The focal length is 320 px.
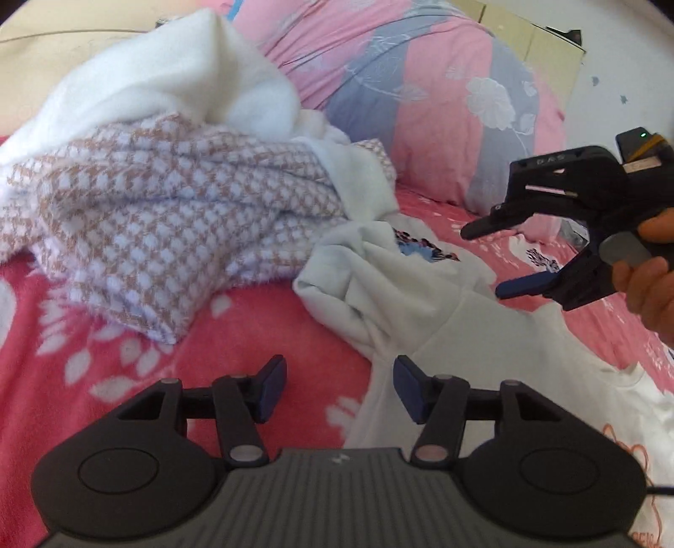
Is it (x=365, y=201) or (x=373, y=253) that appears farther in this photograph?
(x=365, y=201)

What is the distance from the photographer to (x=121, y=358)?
0.13 m

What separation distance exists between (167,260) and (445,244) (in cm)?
35.8

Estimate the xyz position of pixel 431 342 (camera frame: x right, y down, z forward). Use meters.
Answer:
(0.060, 0.035, 0.197)

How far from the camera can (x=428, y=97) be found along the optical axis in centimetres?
46.0

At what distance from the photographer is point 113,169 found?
0.13 m

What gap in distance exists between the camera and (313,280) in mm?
210

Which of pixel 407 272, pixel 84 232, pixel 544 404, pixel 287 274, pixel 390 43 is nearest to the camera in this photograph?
pixel 544 404

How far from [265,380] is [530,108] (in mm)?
696

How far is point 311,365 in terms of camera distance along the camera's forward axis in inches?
7.03

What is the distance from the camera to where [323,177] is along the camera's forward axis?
0.903 ft

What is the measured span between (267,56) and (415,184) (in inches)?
14.53

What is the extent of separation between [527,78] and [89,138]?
0.77 metres

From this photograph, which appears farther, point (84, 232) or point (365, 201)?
point (365, 201)

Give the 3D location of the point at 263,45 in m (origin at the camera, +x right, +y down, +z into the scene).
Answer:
(-0.119, -0.380, 0.372)

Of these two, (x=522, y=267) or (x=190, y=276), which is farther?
(x=522, y=267)

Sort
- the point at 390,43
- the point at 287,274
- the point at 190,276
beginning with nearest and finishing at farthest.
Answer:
the point at 190,276
the point at 287,274
the point at 390,43

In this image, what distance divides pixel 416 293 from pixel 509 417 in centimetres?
13.5

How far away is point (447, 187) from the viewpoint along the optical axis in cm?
57.7

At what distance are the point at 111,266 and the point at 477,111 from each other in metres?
0.60

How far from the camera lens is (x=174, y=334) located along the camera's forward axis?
0.15 metres

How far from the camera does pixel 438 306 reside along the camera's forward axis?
202mm

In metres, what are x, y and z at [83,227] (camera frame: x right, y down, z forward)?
(-0.133, -0.032, 0.121)
